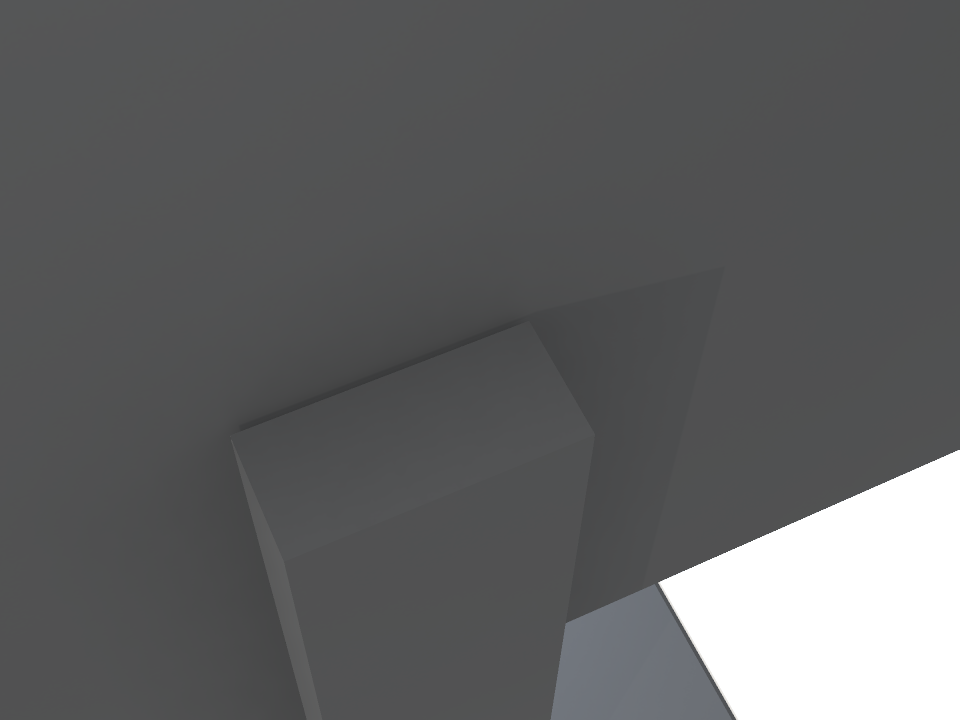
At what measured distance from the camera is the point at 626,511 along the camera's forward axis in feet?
1.147

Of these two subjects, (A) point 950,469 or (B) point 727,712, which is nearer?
(B) point 727,712

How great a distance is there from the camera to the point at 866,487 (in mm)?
414

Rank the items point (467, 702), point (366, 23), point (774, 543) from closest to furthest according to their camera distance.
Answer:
point (366, 23) → point (467, 702) → point (774, 543)

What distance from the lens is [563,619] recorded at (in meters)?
0.309

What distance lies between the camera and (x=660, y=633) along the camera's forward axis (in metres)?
0.511

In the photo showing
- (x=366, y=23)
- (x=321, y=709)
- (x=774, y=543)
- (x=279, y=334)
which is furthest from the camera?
(x=774, y=543)

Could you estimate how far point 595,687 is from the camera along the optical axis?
500mm

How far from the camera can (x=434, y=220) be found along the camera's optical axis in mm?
222

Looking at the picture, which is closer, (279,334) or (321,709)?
(279,334)

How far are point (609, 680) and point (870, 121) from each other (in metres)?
0.290

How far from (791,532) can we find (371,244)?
0.359m

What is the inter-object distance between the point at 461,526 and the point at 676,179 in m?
0.068

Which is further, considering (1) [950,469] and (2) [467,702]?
(1) [950,469]

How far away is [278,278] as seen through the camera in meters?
0.216

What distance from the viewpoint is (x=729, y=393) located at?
32.1 cm

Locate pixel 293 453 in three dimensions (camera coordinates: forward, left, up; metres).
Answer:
(0.240, 0.031, -0.015)

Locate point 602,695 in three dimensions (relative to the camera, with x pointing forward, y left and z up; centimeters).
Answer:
(49.8, -4.2, -11.4)

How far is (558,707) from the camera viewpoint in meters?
0.496

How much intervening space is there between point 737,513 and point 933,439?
0.065m

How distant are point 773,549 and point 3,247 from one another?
1.314 feet

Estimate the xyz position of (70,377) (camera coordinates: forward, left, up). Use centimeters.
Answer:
(21.3, 6.0, -0.3)
